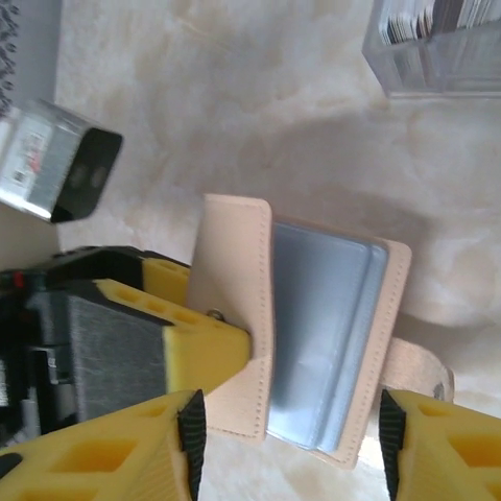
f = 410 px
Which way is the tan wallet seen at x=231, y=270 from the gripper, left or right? left
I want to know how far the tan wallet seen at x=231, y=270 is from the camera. roughly 6.6 inches
